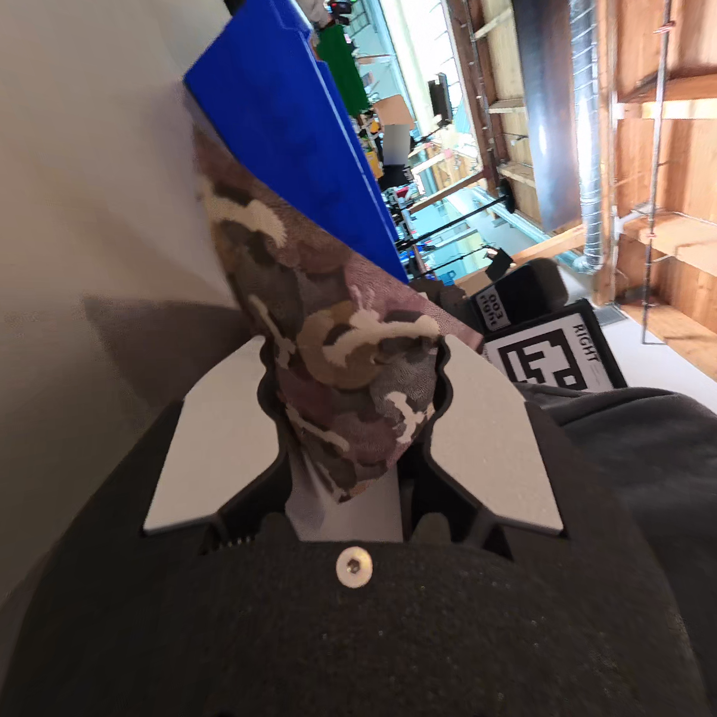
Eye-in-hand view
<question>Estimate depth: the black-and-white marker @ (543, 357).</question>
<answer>That's 73.4 cm.</answer>
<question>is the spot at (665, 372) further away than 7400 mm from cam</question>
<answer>Nope</answer>
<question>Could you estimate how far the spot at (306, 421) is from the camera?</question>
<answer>I'd say 16.0 cm.</answer>
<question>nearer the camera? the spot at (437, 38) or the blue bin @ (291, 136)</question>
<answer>The blue bin @ (291, 136) is closer to the camera.</answer>
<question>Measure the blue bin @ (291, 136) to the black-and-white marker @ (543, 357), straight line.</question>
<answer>It's about 71.9 cm.</answer>
